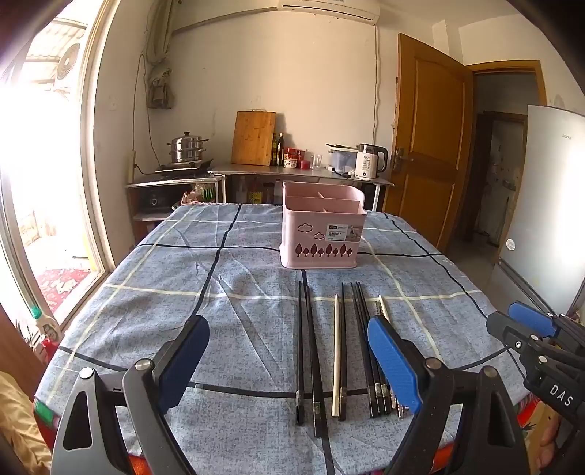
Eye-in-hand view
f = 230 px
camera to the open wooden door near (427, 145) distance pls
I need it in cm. 129.8 cm
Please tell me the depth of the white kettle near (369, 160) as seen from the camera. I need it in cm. 128.1 cm
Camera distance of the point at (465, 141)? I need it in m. 1.252 m
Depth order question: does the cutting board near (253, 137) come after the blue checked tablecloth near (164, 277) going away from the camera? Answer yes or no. yes
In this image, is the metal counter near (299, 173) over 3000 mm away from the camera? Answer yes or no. no
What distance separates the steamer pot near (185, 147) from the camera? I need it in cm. 128.9 cm
